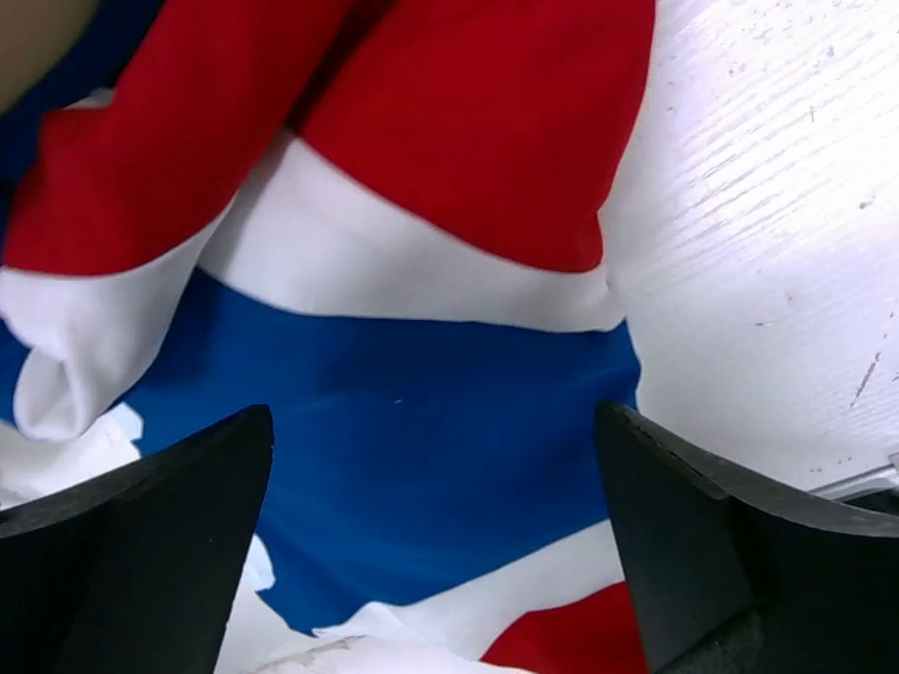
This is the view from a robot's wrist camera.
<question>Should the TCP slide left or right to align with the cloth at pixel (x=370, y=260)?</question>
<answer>Left.</answer>
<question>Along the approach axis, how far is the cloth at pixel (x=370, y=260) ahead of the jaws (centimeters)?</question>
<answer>About 3.1 centimeters.</answer>
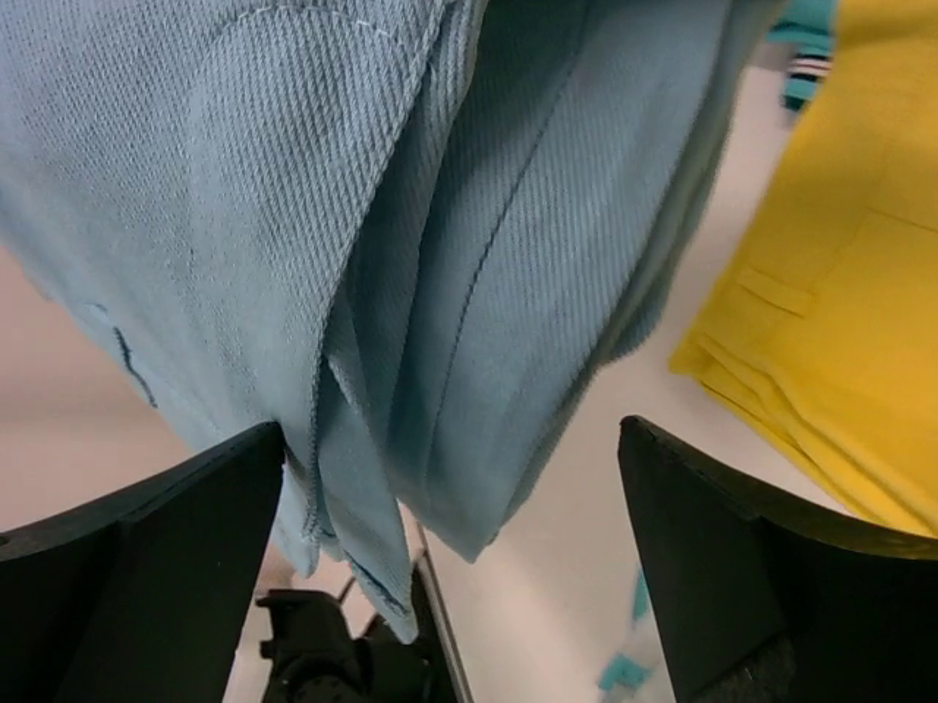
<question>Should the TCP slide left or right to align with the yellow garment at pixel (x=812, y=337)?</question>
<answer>Right.</answer>
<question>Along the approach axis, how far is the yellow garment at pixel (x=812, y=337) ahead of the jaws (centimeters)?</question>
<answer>About 10.1 centimeters.</answer>
